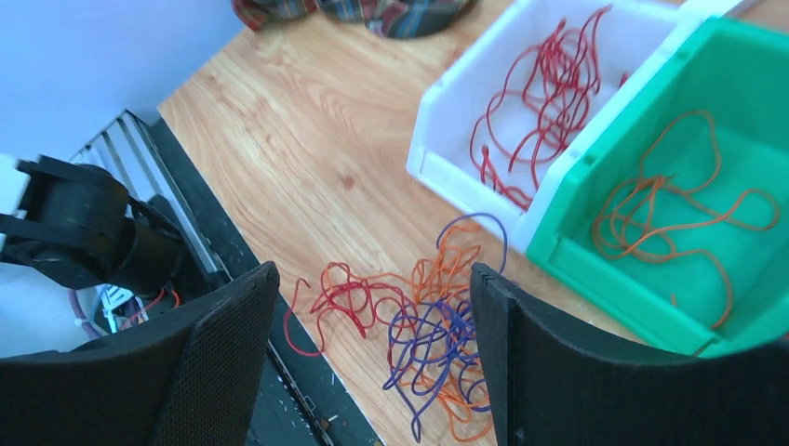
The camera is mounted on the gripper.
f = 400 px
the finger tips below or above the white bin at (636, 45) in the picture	below
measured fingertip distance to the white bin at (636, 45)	10.3 in
